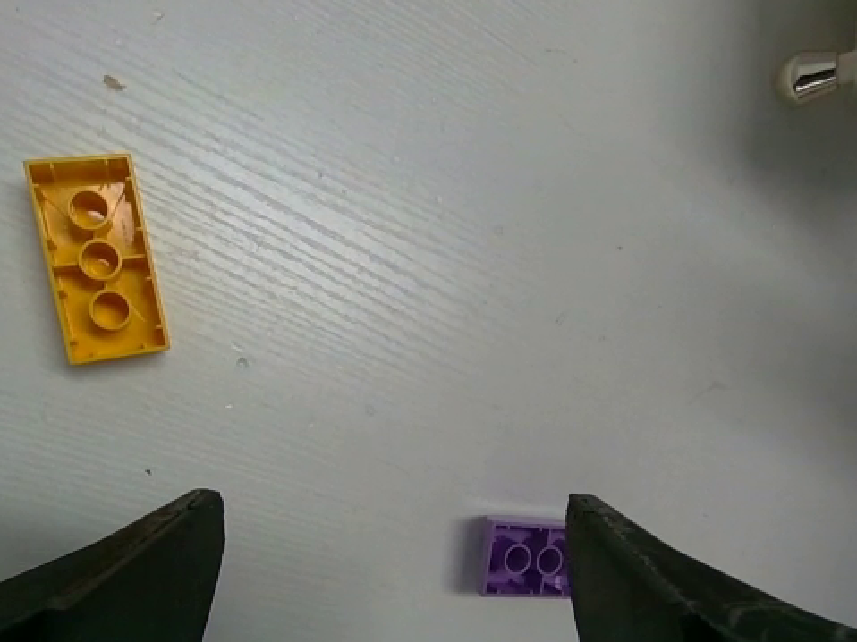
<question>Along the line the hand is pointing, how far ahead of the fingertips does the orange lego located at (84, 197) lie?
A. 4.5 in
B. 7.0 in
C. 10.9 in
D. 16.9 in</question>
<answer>A</answer>
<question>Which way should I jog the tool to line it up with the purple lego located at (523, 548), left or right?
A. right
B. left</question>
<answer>A</answer>
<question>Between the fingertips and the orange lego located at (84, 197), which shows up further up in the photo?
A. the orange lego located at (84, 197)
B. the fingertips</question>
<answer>A</answer>
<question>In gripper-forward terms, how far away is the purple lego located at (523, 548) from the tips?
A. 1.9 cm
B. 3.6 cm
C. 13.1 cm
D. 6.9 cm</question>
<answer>D</answer>
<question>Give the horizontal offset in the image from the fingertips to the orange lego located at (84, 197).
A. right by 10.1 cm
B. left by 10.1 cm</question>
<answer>B</answer>
